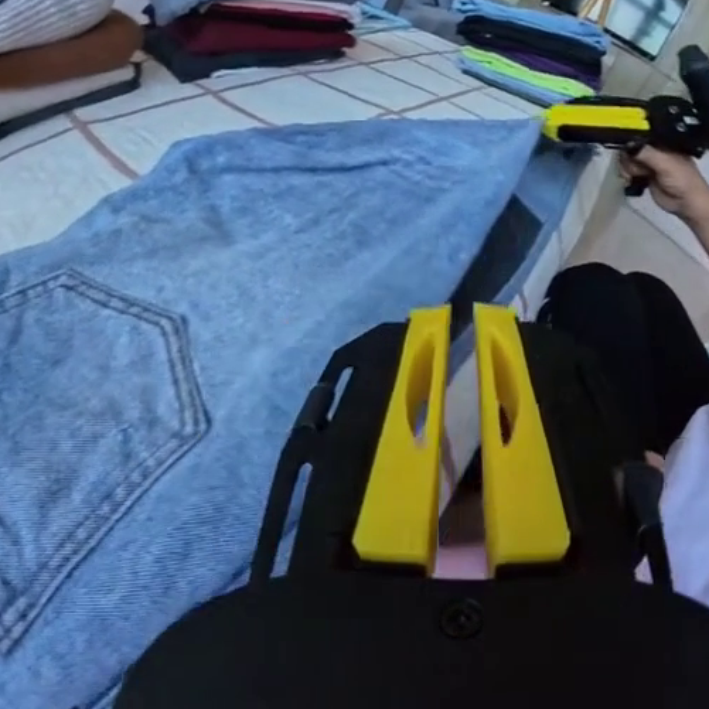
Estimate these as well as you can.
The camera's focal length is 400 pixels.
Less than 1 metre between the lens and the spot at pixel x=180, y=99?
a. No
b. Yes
b
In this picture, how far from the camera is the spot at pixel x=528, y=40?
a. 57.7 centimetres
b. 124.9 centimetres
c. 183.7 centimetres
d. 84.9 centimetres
d
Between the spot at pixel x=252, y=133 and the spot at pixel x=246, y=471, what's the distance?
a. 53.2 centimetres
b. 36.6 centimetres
b
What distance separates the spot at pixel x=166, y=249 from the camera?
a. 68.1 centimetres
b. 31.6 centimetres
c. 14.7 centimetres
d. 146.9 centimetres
b
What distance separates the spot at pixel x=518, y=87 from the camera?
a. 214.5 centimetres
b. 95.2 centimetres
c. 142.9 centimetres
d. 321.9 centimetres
b
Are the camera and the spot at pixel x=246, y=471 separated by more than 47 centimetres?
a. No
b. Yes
a
